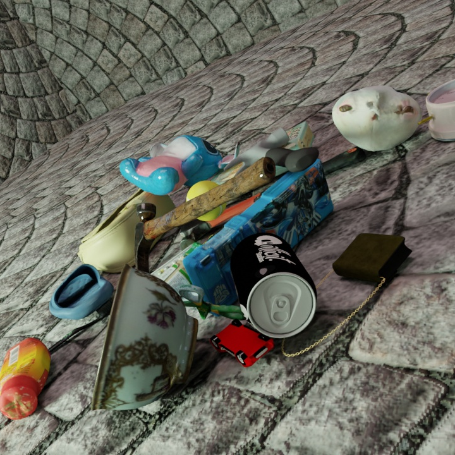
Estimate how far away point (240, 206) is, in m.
0.954
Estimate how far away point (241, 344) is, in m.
0.621
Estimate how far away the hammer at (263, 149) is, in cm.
85.9
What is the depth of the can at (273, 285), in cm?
64.7
